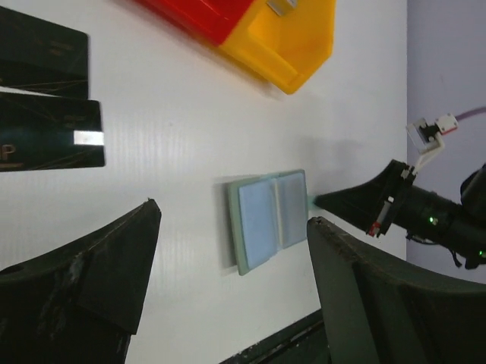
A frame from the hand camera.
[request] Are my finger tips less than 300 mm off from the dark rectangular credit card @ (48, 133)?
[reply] Yep.
